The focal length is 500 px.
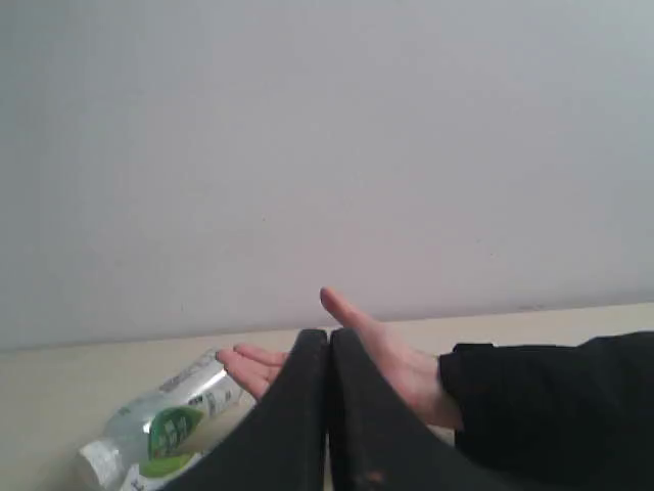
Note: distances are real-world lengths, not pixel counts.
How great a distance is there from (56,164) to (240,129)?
0.276 meters

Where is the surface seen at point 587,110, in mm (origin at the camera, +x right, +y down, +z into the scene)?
(318, -139, 619)

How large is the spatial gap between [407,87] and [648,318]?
0.409 meters

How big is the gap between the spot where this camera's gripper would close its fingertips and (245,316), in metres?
0.662

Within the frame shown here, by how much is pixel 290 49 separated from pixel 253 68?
0.053 m

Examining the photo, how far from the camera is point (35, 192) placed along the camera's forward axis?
0.741 m

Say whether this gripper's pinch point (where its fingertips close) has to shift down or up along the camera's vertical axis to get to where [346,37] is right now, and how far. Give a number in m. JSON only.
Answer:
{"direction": "up", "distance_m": 0.263}

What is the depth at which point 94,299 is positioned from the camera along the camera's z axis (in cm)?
78.5

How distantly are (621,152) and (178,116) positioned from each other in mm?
570

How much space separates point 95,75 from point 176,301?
0.338 m

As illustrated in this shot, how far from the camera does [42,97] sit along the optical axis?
0.695m

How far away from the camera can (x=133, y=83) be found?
0.674 meters

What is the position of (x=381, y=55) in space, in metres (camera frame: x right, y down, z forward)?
(0.069, -0.210, 0.627)

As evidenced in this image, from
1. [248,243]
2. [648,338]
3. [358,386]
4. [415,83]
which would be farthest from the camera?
[248,243]

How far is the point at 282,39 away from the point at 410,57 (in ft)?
0.527

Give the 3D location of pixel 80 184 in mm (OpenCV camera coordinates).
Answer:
(-352, -58, 729)

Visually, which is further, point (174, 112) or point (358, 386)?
point (174, 112)

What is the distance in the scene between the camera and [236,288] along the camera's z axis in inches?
29.55

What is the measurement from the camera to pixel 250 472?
0.064m

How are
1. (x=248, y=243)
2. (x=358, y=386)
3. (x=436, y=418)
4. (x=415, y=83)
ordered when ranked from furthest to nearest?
(x=248, y=243) → (x=415, y=83) → (x=436, y=418) → (x=358, y=386)

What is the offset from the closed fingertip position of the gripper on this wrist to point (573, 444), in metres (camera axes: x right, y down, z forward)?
(0.160, 0.109, 0.208)

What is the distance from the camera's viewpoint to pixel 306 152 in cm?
67.5

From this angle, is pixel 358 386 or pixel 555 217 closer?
pixel 358 386

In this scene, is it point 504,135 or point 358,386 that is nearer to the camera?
point 358,386

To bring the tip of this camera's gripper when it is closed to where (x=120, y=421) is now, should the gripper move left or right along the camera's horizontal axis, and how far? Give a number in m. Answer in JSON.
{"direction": "left", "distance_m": 0.187}

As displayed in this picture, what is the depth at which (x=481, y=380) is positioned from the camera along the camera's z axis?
367 millimetres

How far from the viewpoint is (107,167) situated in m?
0.716
